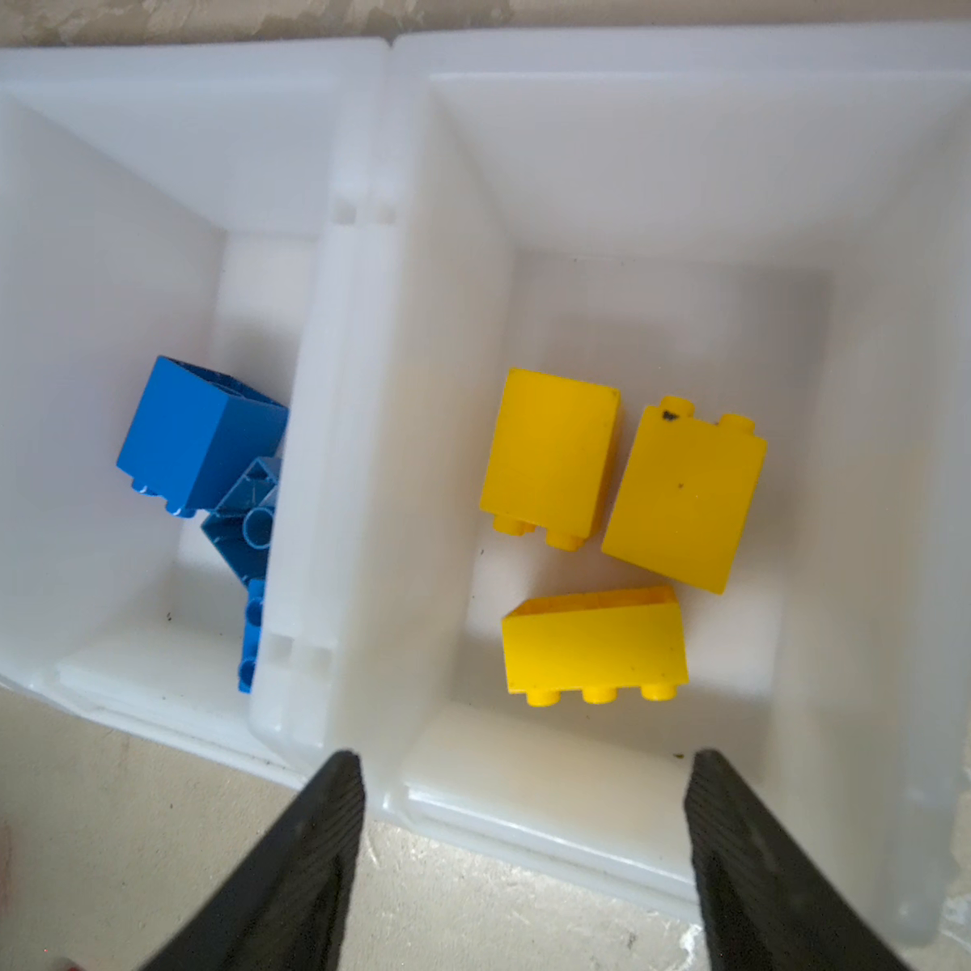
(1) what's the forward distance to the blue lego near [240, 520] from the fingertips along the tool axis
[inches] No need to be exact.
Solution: About 4 inches.
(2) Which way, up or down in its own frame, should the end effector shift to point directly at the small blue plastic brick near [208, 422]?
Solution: Up.
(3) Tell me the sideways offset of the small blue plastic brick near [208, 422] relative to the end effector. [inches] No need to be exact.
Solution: 4 inches to the left.
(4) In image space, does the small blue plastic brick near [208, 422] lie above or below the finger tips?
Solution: Above.
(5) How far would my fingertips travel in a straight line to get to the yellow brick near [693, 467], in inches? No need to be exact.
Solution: About 3 inches.
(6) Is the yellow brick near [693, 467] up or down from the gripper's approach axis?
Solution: Up.
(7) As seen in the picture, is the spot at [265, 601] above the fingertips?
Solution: Yes.
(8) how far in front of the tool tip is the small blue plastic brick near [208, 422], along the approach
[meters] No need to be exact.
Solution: About 0.10 meters.
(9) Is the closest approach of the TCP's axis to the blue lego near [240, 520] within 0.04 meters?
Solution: No.
